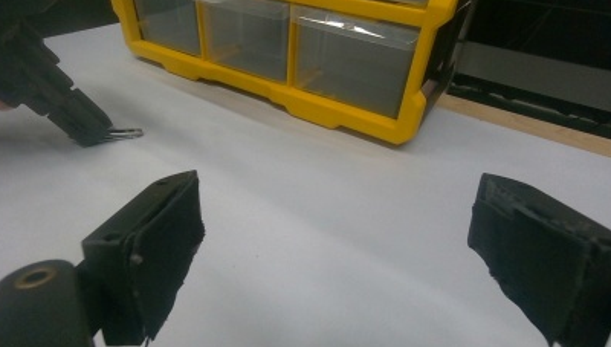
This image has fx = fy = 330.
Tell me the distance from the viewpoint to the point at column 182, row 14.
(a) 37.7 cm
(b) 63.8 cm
a
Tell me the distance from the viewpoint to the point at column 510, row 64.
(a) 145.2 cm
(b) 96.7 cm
a
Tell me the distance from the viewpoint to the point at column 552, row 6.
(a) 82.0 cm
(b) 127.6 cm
b
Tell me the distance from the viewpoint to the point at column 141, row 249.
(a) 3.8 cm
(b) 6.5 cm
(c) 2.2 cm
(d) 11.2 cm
b
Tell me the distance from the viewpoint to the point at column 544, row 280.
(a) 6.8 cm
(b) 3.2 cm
a
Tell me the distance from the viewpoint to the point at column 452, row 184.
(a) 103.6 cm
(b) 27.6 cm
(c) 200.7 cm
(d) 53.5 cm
b
